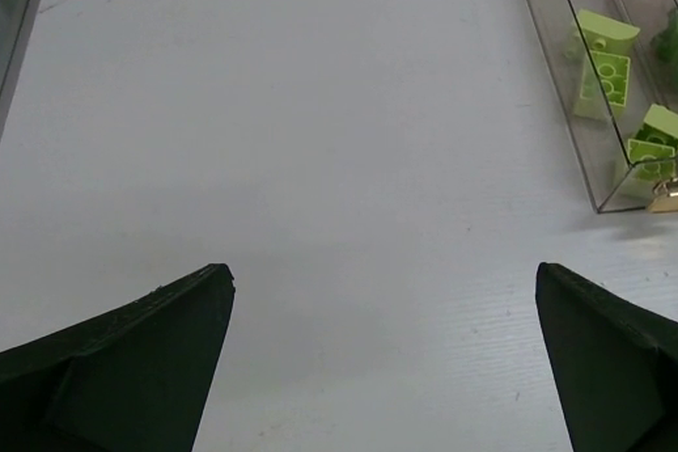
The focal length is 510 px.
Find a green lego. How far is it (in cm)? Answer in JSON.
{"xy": [668, 129], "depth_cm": 34.4}
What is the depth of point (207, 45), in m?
0.420
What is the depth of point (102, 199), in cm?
35.8
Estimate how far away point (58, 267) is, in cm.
33.5
